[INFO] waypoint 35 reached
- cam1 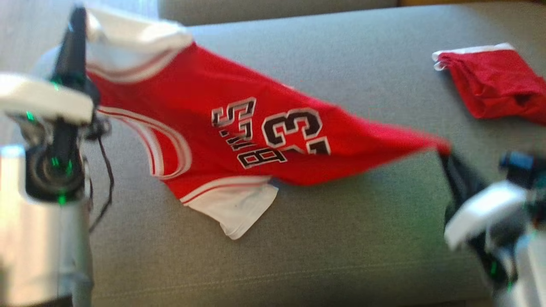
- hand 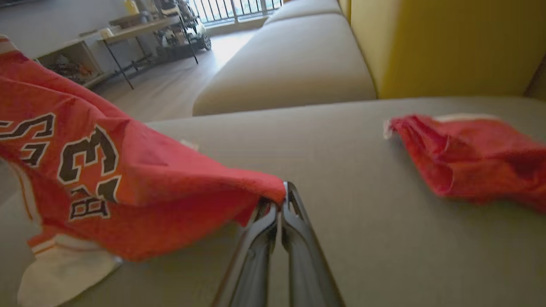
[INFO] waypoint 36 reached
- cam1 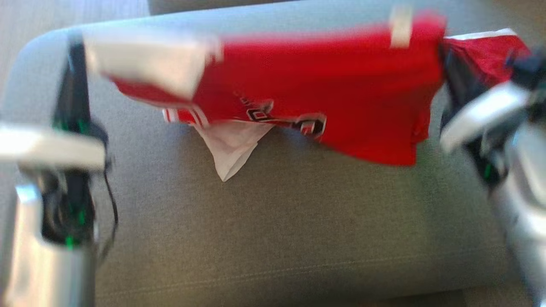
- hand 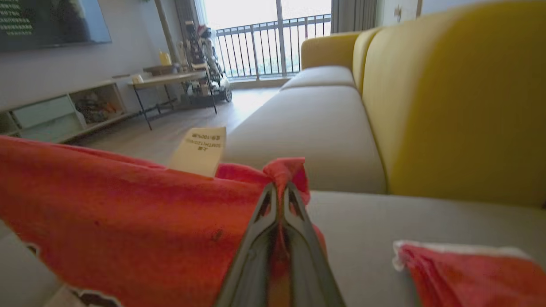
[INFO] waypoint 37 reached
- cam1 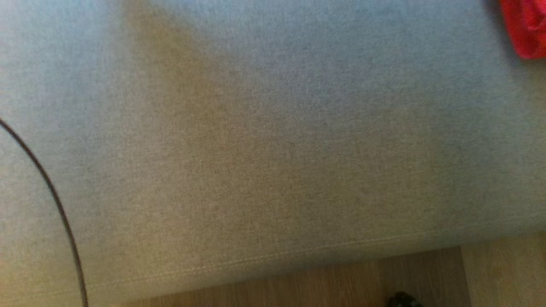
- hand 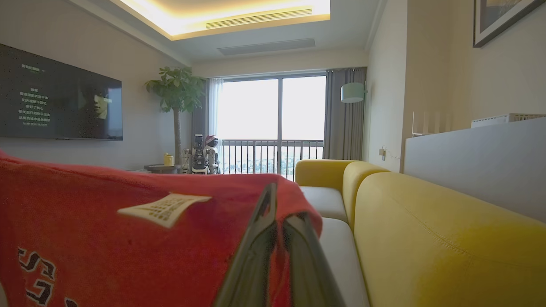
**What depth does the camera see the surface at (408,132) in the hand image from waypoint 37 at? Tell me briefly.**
Roughly 140.2 cm.

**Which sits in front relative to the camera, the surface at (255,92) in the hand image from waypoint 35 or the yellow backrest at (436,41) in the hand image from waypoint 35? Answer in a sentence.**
Pretty sure it's the yellow backrest at (436,41) in the hand image from waypoint 35.

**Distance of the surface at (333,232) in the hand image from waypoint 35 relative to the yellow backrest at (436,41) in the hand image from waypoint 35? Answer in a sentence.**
The distance is about 45.2 cm.

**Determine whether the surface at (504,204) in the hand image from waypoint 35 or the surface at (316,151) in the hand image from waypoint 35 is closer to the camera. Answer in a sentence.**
That's the surface at (504,204) in the hand image from waypoint 35.

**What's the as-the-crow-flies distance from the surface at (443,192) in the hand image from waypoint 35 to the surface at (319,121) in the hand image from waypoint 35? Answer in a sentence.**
I get 21.3 cm.

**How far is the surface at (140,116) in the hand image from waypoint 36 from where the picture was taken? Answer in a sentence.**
It's about 290.4 cm away.

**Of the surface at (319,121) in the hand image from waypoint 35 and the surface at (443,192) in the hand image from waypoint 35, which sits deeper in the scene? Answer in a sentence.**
That's the surface at (319,121) in the hand image from waypoint 35.

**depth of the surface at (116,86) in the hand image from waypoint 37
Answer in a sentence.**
I'd say 256.7 cm.

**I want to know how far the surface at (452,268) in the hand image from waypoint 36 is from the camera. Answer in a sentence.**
The depth is 20.2 cm.

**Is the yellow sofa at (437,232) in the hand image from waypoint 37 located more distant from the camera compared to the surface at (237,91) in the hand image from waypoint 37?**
No

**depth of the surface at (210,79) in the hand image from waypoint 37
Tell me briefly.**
Close to 379.9 cm.

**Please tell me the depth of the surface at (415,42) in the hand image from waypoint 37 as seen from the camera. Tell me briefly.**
About 138.1 cm.

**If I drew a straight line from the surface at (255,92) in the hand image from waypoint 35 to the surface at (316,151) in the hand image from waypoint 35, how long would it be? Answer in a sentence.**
That's roughly 38.1 cm.

